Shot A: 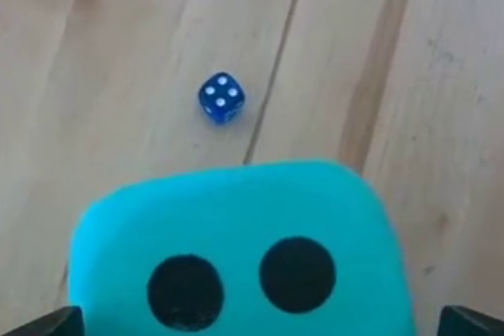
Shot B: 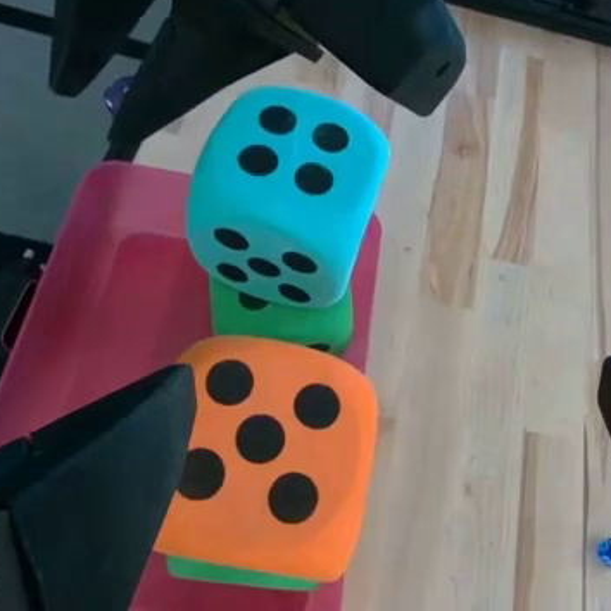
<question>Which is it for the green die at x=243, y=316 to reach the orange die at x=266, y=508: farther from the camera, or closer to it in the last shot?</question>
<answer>Closer.</answer>
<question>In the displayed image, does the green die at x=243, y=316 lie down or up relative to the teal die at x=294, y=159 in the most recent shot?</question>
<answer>Down.</answer>
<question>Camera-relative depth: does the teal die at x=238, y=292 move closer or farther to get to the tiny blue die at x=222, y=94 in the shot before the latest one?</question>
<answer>Farther.</answer>
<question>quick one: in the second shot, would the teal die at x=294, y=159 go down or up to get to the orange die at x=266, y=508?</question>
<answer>Down.</answer>
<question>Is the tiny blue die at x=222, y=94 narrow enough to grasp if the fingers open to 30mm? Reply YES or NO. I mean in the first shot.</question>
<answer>YES.</answer>
